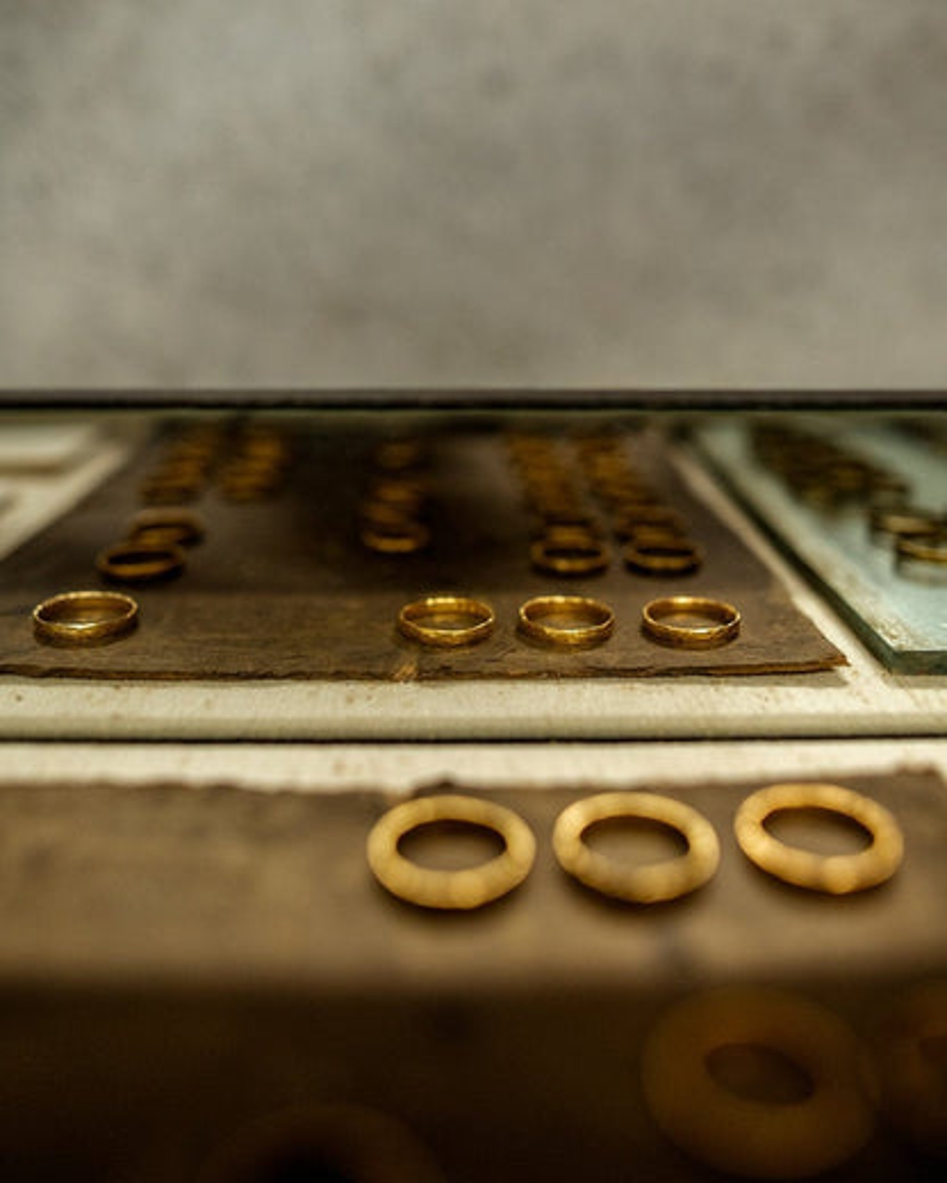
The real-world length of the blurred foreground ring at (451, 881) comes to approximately 2.1 cm.
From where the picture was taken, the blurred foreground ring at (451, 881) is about 19.1 cm away.
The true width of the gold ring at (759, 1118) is 2.5 cm.
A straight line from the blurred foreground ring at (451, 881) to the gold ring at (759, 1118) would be 4.9 cm long.
